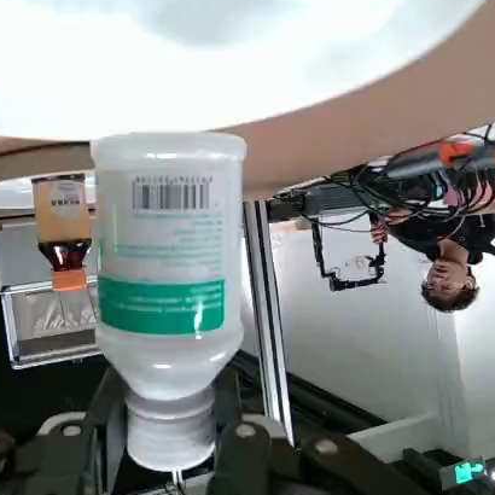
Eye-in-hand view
**Estimate the hydrogen peroxide's real width, not how big it looks in the image. No need to be exact. Tell me briefly.**
A grasp on the hydrogen peroxide requires a jaw opening of about 41 mm.

**how long is the hydrogen peroxide actually, not in the image
No need to be exact. Tell me briefly.**
A ruler laid along the hydrogen peroxide would read about 99 mm.

**I want to know how far the white plate is from the camera. No need to be exact. Tell me briefly.**
Measured from the camera, the white plate is 159 mm away.

**Please tell me the depth of the hydrogen peroxide as seen from the camera. No need to be exact. Tell me briefly.**
In camera coordinates, the hydrogen peroxide has a depth of 126 mm.

